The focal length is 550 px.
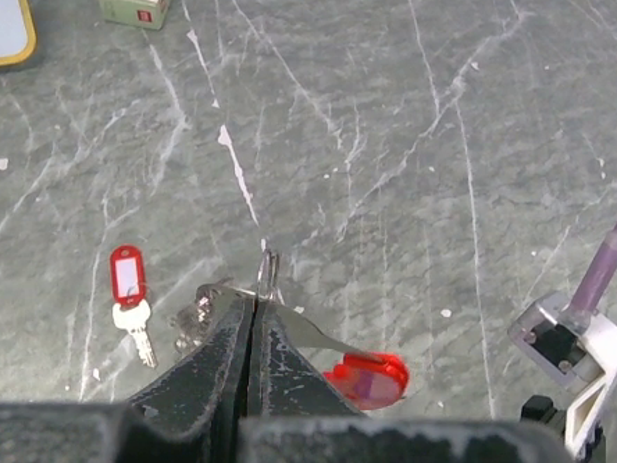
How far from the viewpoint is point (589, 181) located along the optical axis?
1.624ft

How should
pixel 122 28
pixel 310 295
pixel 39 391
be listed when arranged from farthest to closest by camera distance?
pixel 122 28
pixel 310 295
pixel 39 391

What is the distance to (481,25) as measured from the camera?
1.886 feet

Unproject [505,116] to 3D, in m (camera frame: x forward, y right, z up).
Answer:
(0.518, 0.183, 0.107)

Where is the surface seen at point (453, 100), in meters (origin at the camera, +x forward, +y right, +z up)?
(0.517, 0.135, 0.121)

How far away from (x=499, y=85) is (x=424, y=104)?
0.279ft

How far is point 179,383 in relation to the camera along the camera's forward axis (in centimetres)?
8.7

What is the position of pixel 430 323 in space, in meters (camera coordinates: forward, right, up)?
(0.406, 0.090, -0.068)

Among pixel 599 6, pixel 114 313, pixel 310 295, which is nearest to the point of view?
pixel 114 313

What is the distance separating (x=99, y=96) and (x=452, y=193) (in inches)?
12.26

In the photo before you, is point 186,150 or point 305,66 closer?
point 186,150

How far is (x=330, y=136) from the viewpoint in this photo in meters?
0.476

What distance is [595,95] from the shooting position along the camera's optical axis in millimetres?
550

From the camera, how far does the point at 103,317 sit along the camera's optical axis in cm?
37.0

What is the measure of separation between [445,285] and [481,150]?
0.142 meters

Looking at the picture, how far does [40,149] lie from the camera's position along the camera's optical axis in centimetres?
42.6

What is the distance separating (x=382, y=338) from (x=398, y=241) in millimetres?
82

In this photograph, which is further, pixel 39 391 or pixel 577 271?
pixel 577 271

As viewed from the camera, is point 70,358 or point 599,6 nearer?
point 70,358

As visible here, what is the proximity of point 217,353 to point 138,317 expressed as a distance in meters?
0.294

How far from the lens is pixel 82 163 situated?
426mm

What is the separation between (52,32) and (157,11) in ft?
0.324

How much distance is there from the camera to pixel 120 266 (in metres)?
0.386
